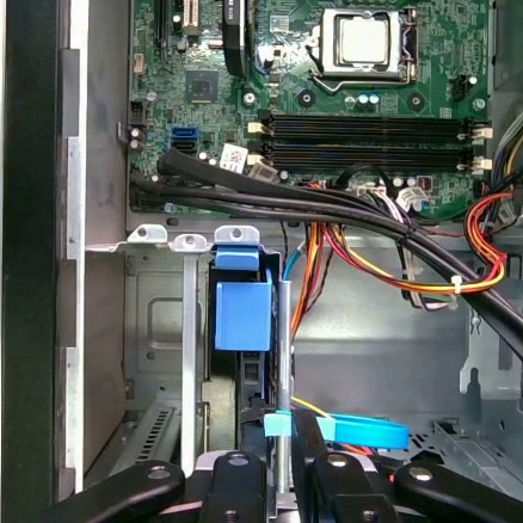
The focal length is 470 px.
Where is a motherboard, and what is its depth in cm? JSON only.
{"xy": [288, 66], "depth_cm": 32.2}
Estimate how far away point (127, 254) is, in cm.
33.2
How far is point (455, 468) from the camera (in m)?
0.28
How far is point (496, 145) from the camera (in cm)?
33.1
